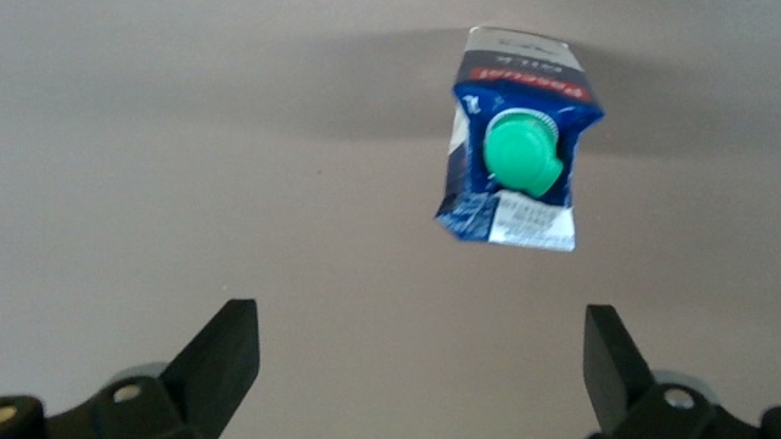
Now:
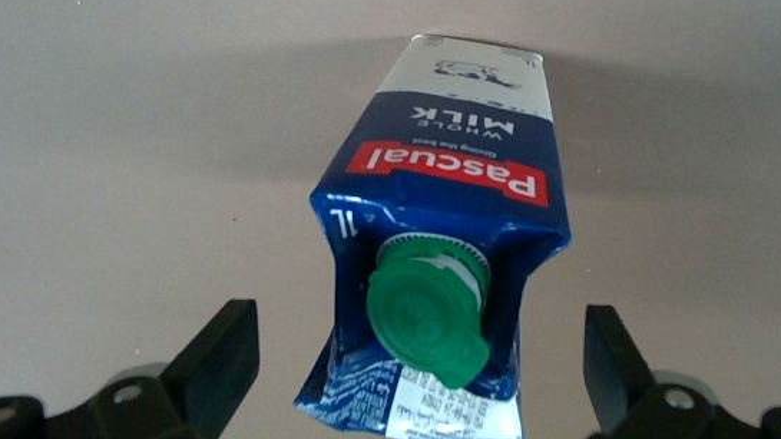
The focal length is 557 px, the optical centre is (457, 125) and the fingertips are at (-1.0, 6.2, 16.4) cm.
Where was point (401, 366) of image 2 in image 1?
[500, 197]
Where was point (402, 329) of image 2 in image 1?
[507, 162]
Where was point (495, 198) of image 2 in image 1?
[558, 95]
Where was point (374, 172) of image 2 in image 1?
[486, 79]
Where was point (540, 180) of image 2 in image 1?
[583, 90]
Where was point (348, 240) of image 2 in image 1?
[475, 115]
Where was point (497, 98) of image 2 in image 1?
[546, 57]
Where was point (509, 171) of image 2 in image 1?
[565, 84]
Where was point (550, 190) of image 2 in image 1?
[590, 95]
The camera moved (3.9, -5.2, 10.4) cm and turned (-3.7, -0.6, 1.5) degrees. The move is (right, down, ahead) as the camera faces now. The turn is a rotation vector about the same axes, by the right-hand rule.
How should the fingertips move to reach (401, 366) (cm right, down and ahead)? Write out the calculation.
In image 1: (500, 197)
Lens distortion: small
With the camera's turn undone = (500, 197) rotated by (3.7, 0.6, -1.5) degrees = (507, 160)
Parallax in y = 160 − 366 = -206 px
Pixels from centre = 160 − 125 = 35 px
Depth = (focal length × move down − pixels from centre × move ahead) ÷ parallax = (557 × (-5.2) − 35 × 10.4) ÷ (-206) = (-2896.4 − 364) ÷ (-206) = -3260.4 ÷ (-206) = 15.8 cm
Right of the camera = (x − centre x) × depth ÷ focal length = (401 − 457) × 15.8 ÷ 557 = -1.6 cm
Down from the camera = (y − centre y) × depth ÷ focal length = (366 − 125) × 15.8 ÷ 557 = 6.8 cm
From the fingertips = (right, down, depth) − fingertips = (-1.6, 6.8, 15.8) − (-1.0, 6.2, 16.4) = (-0.6, 0.6, -0.6) cm
Is that point where the fingertips would close? yes
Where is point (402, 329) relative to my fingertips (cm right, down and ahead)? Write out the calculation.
In image 1: (507, 162)
Lens distortion: small
With the camera's turn undone = (507, 162) rotated by (3.7, 0.6, -1.5) degrees = (513, 125)
Parallax in y = 125 − 329 = -204 px
Pixels from centre = 125 − 125 = 0 px
Depth = (focal length × move down − pixels from centre × move ahead) ÷ parallax = (557 × (-5.2) − 0 × 10.4) ÷ (-204) = (-2896.4 − 0) ÷ (-204) = -2896.4 ÷ (-204) = 14.2 cm
Right of the camera = (x − centre x) × depth ÷ focal length = (402 − 457) × 14.2 ÷ 557 = -1.4 cm
Down from the camera = (y − centre y) × depth ÷ focal length = (329 − 125) × 14.2 ÷ 557 = 5.2 cm
From the fingertips = (right, down, depth) − fingertips = (-1.4, 5.2, 14.2) − (-1.0, 6.2, 16.4) = (-0.4, -1.0, -2.2) cm
Is that point where the fingertips would close? maybe
